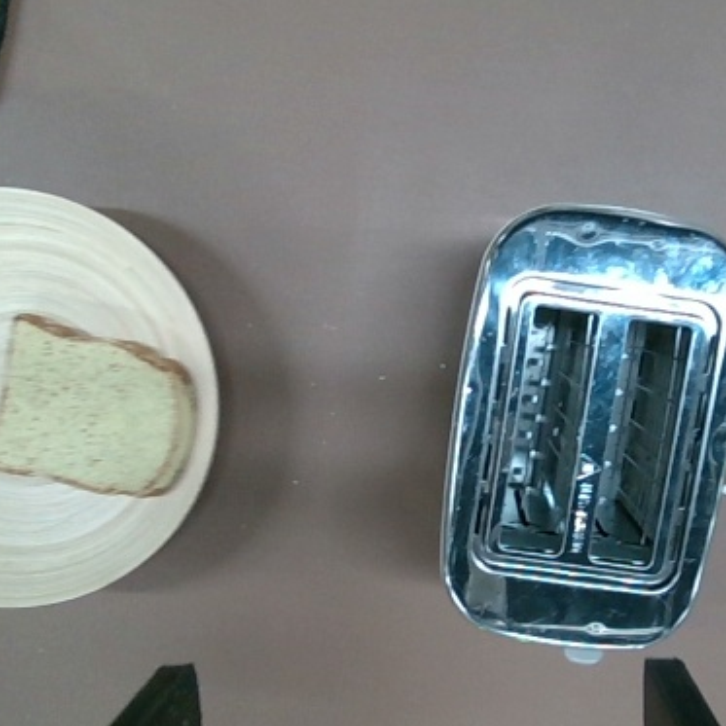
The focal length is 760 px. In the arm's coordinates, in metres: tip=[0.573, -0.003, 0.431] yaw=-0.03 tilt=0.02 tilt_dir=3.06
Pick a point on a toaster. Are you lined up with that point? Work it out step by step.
Toaster: pixel (598, 448)
Where the gripper would land: (457, 454)
Error right in the image: about 0.078 m
Error up in the image: about 0.002 m
Image right, in the arm's axes = (cos(yaw), sin(yaw)) = (cos(-0.03), sin(-0.03)) = (1.000, -0.030)
Image up, in the arm's axes = (-sin(yaw), cos(yaw)) = (0.030, 1.000)
Move = error right * image right + error up * image up = 0.078 * (1.000, -0.030) + 0.002 * (0.030, 1.000) = (0.078, 0.000) m
Goal = tip + move = (0.573, -0.003) + (0.078, 0.000) = (0.651, -0.003) m
Distance to move = sqrt(0.078^2 + 0.000^2) = 0.078 m
Lined up (within 0.02 m)? 0.078 >= 0.02, so no
